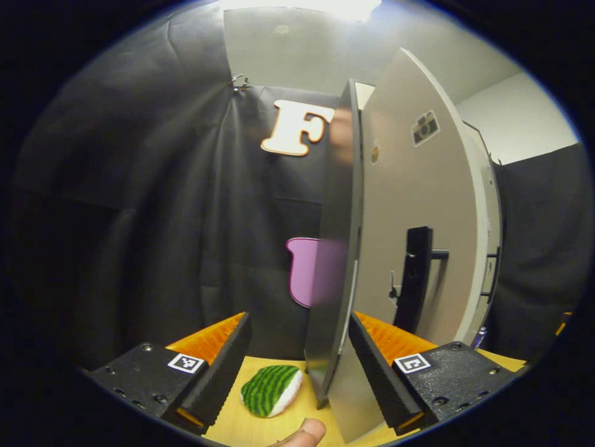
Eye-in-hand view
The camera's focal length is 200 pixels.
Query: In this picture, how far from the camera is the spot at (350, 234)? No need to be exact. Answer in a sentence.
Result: The spot at (350, 234) has a depth from the camera of 341 mm.
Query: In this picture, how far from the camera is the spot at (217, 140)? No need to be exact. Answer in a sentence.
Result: The spot at (217, 140) has a depth from the camera of 608 mm.
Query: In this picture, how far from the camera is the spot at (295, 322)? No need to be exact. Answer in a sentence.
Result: The spot at (295, 322) has a depth from the camera of 645 mm.
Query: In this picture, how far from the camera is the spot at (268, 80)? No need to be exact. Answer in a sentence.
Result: The spot at (268, 80) has a depth from the camera of 769 mm.
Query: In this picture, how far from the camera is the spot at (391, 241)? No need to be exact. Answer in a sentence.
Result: The spot at (391, 241) has a depth from the camera of 252 mm.
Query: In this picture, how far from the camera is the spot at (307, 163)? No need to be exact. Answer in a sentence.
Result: The spot at (307, 163) has a depth from the camera of 682 mm.
